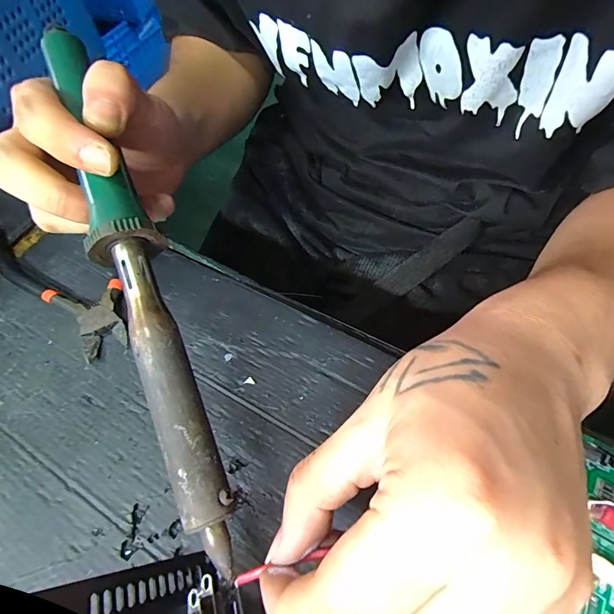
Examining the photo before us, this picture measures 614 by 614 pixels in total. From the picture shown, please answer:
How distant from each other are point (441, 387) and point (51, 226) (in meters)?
0.200

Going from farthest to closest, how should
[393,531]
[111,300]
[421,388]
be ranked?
[111,300]
[421,388]
[393,531]

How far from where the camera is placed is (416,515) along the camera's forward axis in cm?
9.3

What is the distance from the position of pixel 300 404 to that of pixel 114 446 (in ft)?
0.339

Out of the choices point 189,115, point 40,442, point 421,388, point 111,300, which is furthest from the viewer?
point 189,115

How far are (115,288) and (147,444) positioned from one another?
0.108 metres

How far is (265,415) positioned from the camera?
0.694ft

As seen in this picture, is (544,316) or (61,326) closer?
(544,316)

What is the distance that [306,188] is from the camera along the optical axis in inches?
15.19

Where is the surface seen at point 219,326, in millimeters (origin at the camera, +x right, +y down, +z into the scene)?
(-55, 12, 243)

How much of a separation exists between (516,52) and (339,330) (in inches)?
6.83

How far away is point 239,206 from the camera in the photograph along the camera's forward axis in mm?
403

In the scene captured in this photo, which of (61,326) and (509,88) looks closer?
(509,88)

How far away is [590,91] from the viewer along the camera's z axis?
187 mm

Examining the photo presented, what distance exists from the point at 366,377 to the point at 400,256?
16.3 cm

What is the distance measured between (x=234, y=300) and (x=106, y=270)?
0.326ft

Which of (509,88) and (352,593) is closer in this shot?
(352,593)

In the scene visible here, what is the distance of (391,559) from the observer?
9.5 cm

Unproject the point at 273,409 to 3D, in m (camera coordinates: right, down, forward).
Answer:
(-0.019, 0.057, 0.213)

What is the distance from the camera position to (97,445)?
209mm

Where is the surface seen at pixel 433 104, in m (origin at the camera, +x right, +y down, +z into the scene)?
(0.087, -0.139, 0.264)

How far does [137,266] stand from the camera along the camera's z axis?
0.542 ft

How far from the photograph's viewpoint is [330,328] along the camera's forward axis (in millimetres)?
235
